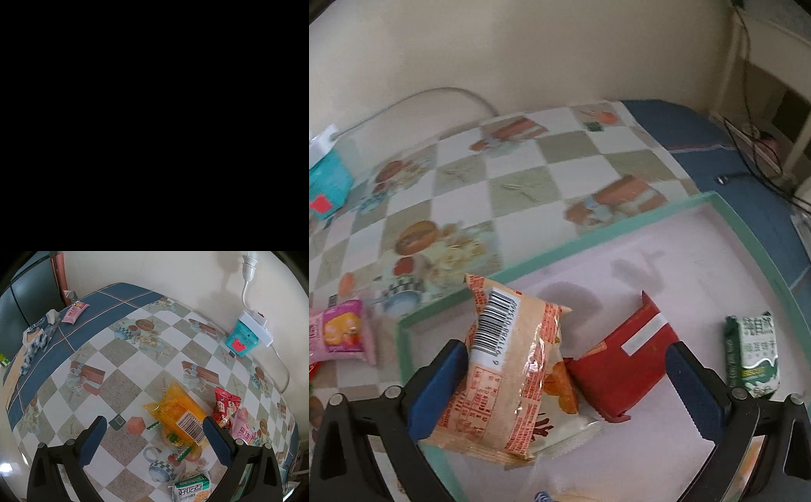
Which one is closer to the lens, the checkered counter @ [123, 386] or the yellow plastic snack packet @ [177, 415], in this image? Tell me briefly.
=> Should be the yellow plastic snack packet.
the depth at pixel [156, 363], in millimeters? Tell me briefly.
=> Close to 232mm.
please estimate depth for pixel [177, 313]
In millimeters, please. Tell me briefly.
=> Depth: 313mm.
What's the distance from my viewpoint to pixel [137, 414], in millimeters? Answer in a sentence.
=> I'd say 191mm.
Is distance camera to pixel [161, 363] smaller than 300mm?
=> Yes.
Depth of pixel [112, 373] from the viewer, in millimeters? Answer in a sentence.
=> Its depth is about 214mm.
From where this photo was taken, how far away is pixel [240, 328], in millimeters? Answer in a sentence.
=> The camera is 219mm from pixel [240, 328].
